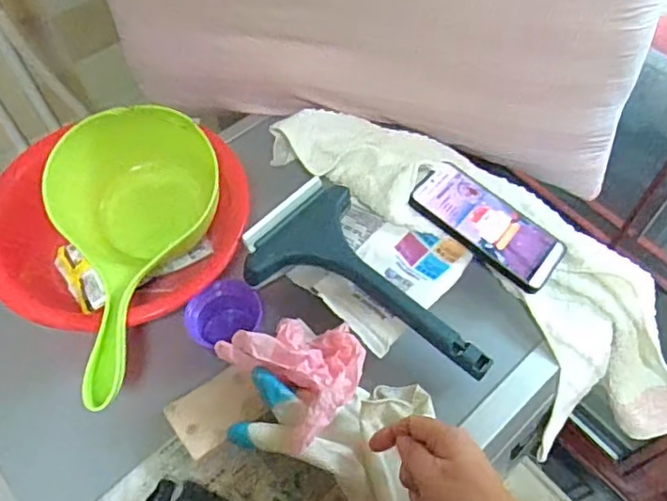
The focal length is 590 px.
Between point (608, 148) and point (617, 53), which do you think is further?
point (608, 148)

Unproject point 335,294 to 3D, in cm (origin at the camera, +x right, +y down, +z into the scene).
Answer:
(0.3, 4.3, 57.3)

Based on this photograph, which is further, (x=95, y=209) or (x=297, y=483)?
(x=95, y=209)

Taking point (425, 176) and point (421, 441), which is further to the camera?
point (425, 176)

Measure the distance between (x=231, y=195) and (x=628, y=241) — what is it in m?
0.596

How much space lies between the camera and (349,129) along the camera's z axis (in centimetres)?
66.5

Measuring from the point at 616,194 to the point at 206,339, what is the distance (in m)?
0.858

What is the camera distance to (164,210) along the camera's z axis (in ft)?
2.052

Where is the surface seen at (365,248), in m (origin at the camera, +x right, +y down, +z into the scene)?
(0.033, -0.002, 0.593)

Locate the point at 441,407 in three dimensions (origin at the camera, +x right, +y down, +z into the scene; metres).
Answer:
(0.101, 0.148, 0.549)

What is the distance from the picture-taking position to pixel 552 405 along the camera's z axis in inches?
23.38

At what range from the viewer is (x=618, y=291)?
0.574 meters

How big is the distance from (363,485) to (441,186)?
30.6 centimetres

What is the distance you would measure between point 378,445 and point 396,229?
22.2 cm

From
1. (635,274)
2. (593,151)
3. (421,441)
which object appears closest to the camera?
(421,441)

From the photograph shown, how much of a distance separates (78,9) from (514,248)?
31.29 inches

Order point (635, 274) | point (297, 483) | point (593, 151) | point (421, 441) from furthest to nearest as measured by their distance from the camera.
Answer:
1. point (593, 151)
2. point (635, 274)
3. point (297, 483)
4. point (421, 441)

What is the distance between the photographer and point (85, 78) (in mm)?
1056

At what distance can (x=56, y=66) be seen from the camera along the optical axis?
3.363 feet

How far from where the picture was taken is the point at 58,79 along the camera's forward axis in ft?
3.415

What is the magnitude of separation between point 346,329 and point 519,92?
1.048 ft

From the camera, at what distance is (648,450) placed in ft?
3.691

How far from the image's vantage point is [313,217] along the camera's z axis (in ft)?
1.911
